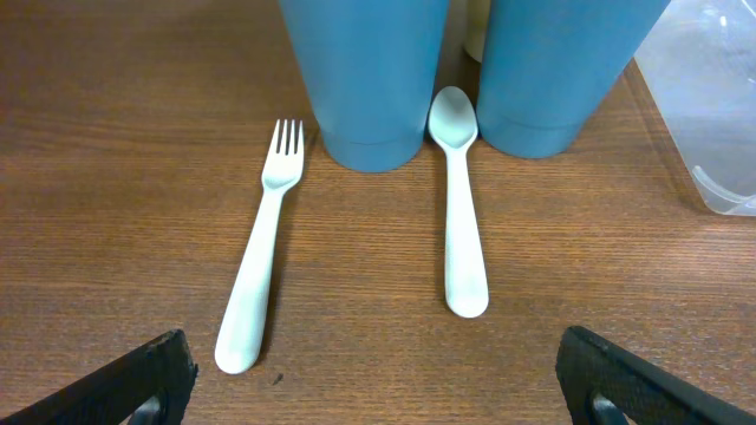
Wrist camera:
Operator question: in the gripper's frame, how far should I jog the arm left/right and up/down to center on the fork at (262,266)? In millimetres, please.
left 63 millimetres, down 45 millimetres

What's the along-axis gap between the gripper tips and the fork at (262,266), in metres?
~0.104 metres

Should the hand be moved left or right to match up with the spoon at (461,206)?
right

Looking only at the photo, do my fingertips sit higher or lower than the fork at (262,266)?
lower

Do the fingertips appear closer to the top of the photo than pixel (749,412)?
yes

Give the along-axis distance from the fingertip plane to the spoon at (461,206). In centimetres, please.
~13.4 centimetres

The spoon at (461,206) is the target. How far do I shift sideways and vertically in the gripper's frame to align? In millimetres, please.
right 49 millimetres, down 23 millimetres

